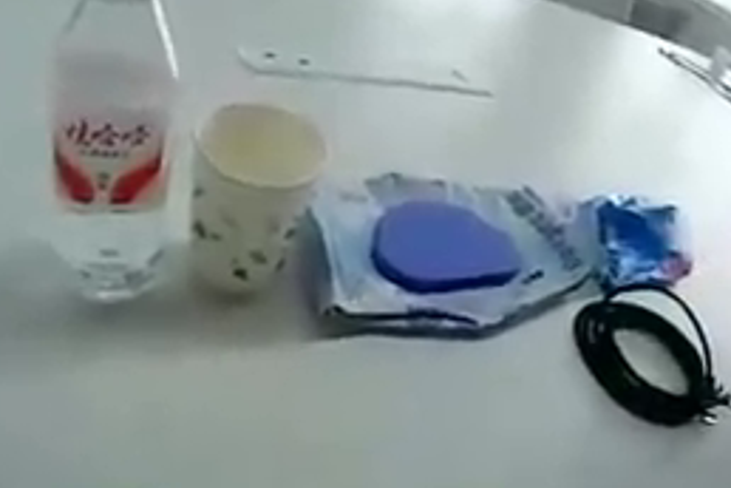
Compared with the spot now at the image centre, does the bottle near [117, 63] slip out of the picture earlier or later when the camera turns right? earlier
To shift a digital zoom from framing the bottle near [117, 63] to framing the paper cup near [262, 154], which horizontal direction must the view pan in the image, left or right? right
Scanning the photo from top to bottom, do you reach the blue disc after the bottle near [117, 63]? yes
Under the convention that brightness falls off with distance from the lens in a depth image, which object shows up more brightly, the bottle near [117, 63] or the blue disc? the bottle
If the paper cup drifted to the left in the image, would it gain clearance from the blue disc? yes
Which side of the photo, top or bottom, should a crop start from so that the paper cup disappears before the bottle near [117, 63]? bottom
